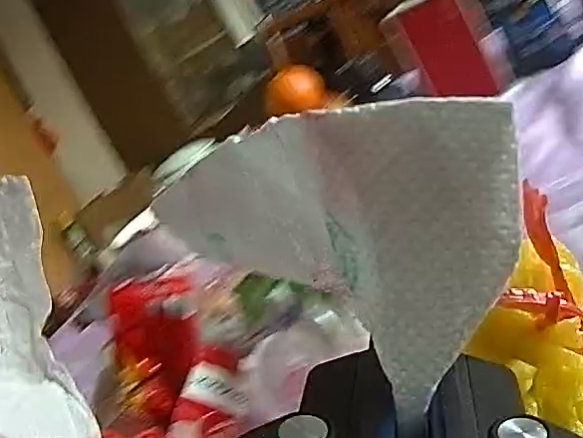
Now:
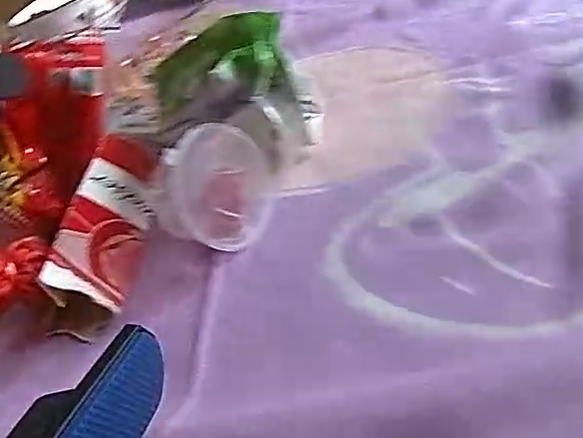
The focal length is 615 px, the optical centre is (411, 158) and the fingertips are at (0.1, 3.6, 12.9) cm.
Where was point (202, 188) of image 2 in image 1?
[281, 380]
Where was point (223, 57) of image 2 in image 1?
[279, 282]
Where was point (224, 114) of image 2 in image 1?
[288, 323]
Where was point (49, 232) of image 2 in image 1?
[165, 424]
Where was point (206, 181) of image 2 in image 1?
[284, 374]
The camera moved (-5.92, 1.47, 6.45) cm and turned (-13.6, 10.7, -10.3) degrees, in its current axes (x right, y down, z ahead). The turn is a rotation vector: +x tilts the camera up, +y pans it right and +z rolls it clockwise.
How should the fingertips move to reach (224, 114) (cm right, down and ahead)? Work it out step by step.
In image 1: (288, 323)
Lens distortion: small
With the camera's turn undone = (288, 323) rotated by (13.6, -10.7, 10.3) degrees = (153, 143)
Parallax in x = 153 − 224 = -71 px
Pixels from centre = 153 − 411 = -258 px
Depth = (focal length × move right − pixels from centre × move ahead) / parallax = (615 × (-5.92) − (-258) × 6.45) / (-71) = (-3640.8 − (-1664.1)) / (-71) = -1976.7 / (-71) = 27.8 cm
Right of the camera ≈ -8.8 cm
Down from the camera ≈ -2.1 cm
Offset = (right, down, depth) − fingertips = (-8.8, -2.1, 27.8) − (0.1, 3.6, 12.9) = (-8.9, -5.7, 14.9) cm
Between the fingers? no
